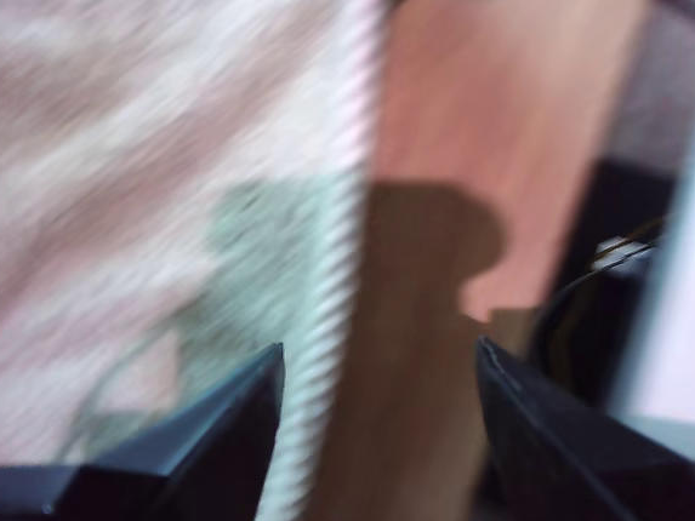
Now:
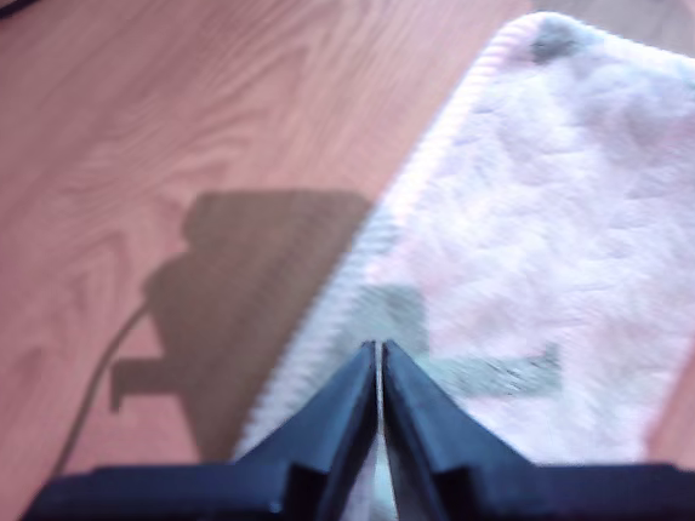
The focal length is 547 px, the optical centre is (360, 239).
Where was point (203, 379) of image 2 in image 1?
out of view
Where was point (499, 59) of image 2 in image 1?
out of view
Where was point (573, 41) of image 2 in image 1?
out of view
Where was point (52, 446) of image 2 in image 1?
out of view
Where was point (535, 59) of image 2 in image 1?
out of view
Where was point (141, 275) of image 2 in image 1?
out of view
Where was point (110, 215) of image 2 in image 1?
out of view
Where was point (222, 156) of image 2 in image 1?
out of view
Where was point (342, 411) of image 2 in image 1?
on the gripper
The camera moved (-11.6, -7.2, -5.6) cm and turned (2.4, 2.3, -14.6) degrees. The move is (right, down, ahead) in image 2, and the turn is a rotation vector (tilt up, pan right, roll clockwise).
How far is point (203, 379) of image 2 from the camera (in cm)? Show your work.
Same point in image 1: out of view, so can't triangulate
Depth by eye: about 24.5 cm
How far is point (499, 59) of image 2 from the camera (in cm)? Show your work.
Same point in image 1: out of view, so can't triangulate
Depth by eye: about 27.8 cm
